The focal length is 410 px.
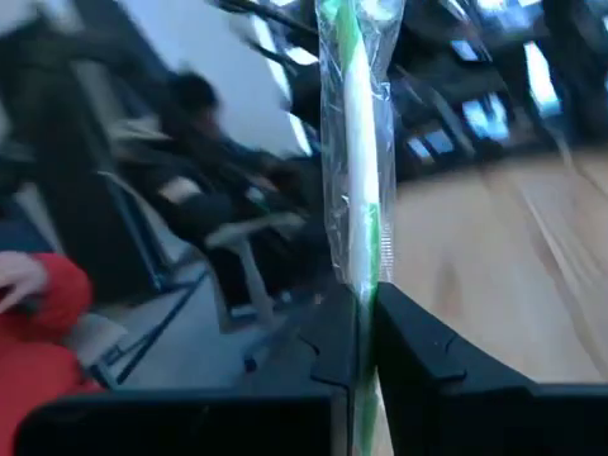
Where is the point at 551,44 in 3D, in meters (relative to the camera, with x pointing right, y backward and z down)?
(0.347, -0.547, -0.257)

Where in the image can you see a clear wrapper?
[352,152]

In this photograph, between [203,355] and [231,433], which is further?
[203,355]

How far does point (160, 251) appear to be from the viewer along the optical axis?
278.5 cm

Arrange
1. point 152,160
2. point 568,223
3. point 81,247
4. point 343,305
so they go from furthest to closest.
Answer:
point 81,247 > point 152,160 > point 568,223 > point 343,305

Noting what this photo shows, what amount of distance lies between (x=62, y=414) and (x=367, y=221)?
0.074 m

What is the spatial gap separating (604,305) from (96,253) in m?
2.726

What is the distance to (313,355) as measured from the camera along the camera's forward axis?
0.067m

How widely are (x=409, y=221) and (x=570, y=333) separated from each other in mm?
291

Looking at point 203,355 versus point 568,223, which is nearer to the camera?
point 568,223

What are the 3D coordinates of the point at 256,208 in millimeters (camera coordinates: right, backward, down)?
(-90, -794, -38)

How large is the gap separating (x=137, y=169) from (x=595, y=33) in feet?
3.694

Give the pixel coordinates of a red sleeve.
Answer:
(4, 329)

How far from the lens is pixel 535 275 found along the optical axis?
0.390m

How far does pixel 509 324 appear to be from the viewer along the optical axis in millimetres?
345

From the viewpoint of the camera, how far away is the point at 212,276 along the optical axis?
51.03 inches

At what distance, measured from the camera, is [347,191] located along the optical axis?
0.335 feet

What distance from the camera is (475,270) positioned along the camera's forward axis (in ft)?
1.408

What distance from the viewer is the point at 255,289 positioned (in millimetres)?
1257
